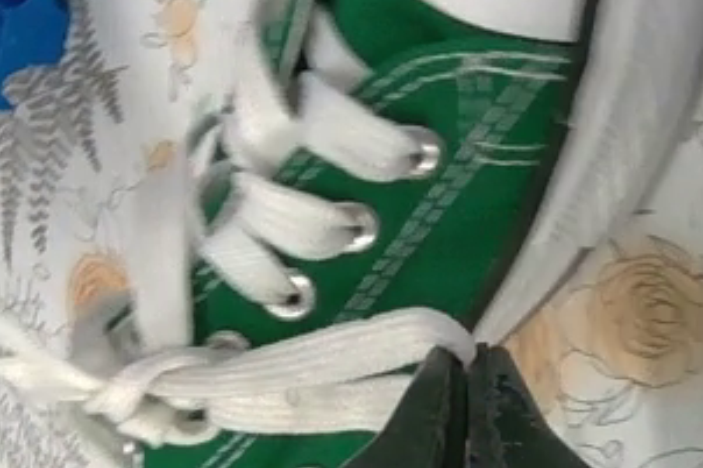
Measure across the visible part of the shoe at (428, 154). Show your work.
Real span ≈ 7.4 cm
Edge pixels: (262, 13), (567, 272)
Span in the image = √((567 − 262)² + (272 − 13)²) = 400 px
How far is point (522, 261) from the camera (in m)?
0.183
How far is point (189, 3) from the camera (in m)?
0.271
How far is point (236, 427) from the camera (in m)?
0.180
